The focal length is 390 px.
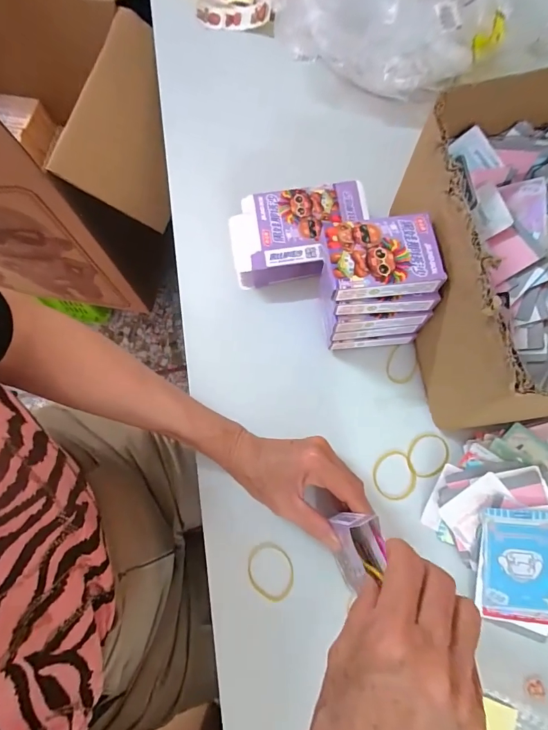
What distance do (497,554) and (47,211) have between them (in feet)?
2.404

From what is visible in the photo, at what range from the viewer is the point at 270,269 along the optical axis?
0.422 metres

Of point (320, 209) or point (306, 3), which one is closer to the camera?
point (320, 209)

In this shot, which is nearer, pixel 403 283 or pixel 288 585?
pixel 403 283

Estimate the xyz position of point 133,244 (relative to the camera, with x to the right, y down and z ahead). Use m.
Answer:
(-0.267, -0.230, 0.743)

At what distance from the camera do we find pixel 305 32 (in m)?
0.490

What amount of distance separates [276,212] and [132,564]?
37.6cm

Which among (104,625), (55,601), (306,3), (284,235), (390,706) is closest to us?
(390,706)

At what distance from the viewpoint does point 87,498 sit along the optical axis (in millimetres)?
323

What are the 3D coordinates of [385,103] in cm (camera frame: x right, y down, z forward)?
(14.5, -33.9, 50.5)

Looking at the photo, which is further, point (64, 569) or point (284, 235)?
point (284, 235)

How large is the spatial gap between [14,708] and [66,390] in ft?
0.677

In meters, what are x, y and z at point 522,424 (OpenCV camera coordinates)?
(0.238, 0.057, 0.373)

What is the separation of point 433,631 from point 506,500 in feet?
0.683

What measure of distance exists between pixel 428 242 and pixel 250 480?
0.252m

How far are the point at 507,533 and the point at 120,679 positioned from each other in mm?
366

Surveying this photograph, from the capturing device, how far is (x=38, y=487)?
0.846ft

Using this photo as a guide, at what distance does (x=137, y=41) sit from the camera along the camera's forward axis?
59.7cm

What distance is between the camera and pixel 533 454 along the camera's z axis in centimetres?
36.9

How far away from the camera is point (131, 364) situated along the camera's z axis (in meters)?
0.339

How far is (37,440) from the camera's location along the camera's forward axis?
0.286 metres

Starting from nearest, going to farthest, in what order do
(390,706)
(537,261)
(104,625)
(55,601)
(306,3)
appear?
(390,706)
(55,601)
(104,625)
(537,261)
(306,3)

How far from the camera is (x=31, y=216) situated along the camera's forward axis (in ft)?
2.022
